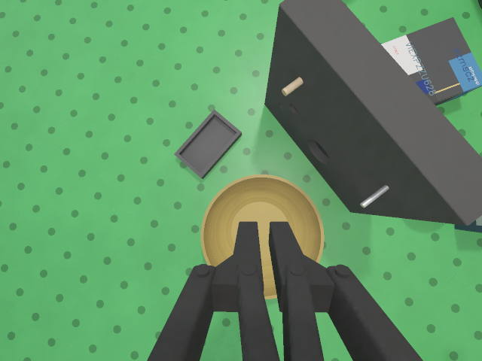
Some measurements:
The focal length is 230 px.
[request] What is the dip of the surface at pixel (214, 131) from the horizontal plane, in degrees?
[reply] 0
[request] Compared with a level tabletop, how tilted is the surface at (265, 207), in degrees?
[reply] 0
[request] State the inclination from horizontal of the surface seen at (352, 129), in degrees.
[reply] 90
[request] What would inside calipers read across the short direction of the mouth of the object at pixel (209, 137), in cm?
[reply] 3.9
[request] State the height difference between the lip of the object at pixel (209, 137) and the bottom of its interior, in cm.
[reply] 0.8
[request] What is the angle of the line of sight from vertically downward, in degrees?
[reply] 6
